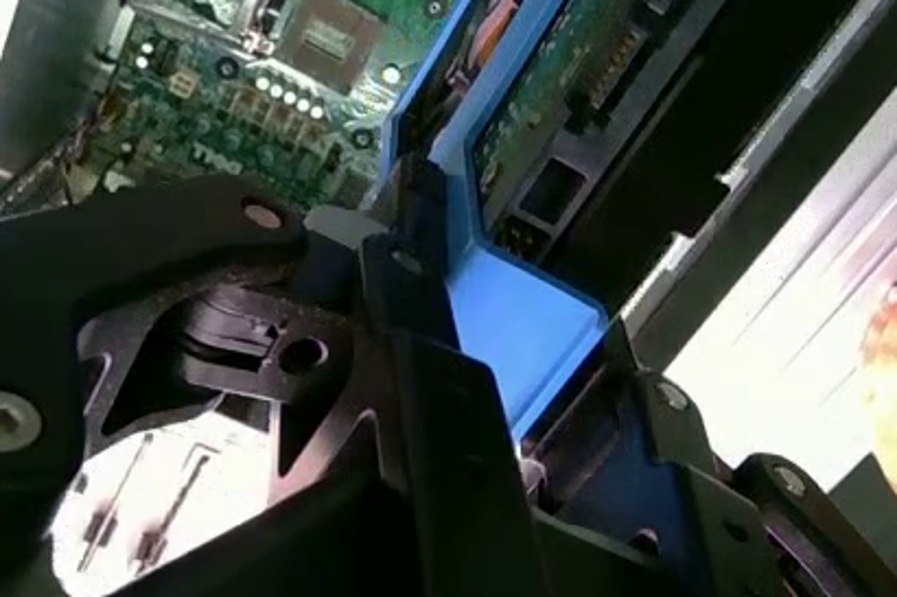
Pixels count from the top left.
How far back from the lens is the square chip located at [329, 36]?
Close to 416 millimetres.
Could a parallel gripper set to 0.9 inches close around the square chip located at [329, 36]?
No
